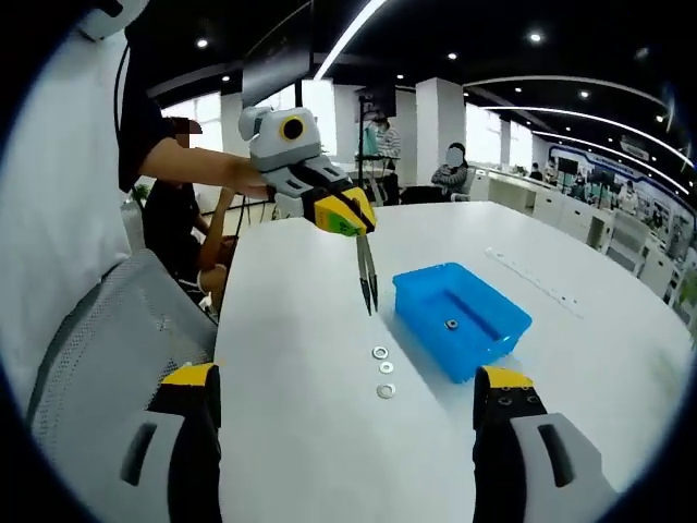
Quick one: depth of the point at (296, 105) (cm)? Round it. Around 80 centimetres.
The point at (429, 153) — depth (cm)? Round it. About 375 centimetres.
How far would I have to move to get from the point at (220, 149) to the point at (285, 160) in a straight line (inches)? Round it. approx 176 inches
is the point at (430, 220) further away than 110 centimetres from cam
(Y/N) N
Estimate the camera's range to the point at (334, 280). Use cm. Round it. 40 centimetres or so.
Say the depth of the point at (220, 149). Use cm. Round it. About 341 centimetres.
